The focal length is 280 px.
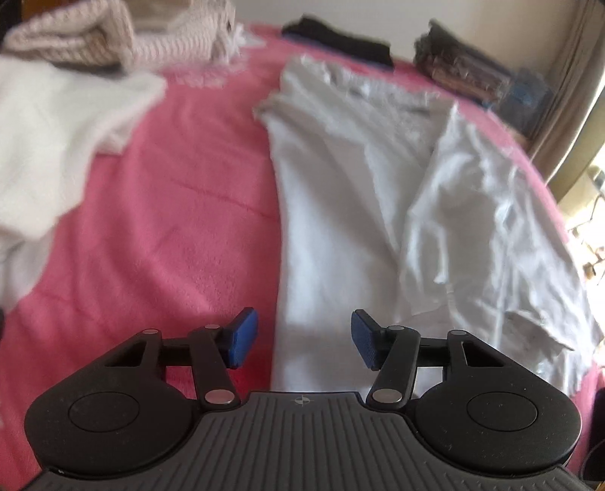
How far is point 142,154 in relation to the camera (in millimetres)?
217

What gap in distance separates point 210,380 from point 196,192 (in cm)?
16.9

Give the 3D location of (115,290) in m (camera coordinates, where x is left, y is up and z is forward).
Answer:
(0.116, -0.026, 0.147)

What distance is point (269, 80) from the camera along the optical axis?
0.358 meters

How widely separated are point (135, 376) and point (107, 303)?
108 millimetres

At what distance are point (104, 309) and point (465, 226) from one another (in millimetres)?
305

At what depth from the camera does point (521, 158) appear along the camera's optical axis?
17.63 inches

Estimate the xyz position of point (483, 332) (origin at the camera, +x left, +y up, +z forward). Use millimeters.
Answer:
(-137, -63, 177)

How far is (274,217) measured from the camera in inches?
8.22

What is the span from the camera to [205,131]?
253mm

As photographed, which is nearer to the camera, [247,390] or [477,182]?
[247,390]

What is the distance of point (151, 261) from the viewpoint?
0.163 m

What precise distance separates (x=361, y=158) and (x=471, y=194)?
14.3 centimetres

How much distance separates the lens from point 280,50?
0.480 m

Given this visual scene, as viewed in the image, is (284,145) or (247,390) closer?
(247,390)

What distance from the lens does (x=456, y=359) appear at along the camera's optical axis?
2.88 inches

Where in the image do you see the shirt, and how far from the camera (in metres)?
(340, 234), 0.212 metres

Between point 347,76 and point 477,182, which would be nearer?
point 477,182
